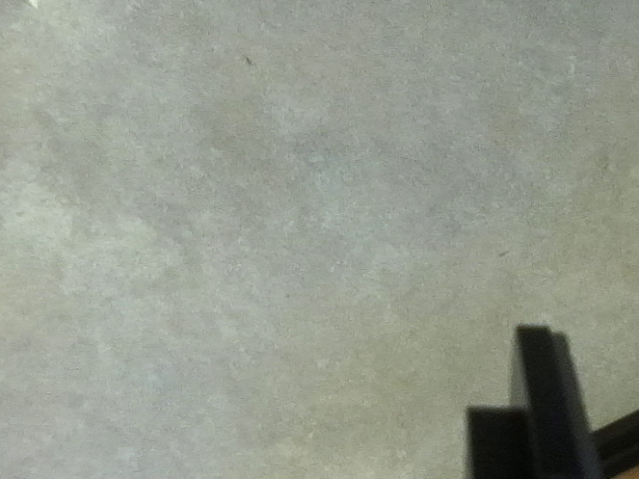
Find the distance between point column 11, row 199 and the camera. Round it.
43 cm
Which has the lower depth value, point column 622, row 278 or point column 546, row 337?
point column 546, row 337
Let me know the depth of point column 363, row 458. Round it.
46 cm
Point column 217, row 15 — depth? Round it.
40 cm
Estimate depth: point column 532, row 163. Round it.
42 cm
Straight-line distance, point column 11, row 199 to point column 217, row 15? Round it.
11 cm
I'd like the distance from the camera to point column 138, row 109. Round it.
41 cm
